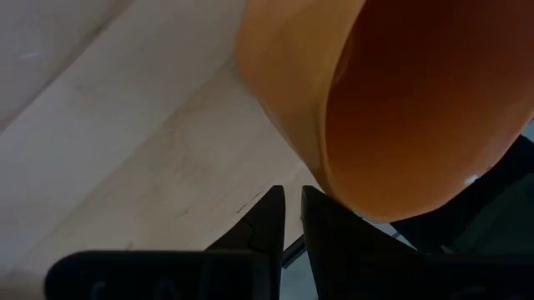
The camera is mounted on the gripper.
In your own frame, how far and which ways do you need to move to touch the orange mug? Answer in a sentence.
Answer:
Move 5.6cm to the right, 4.1cm up and 5.6cm forward.
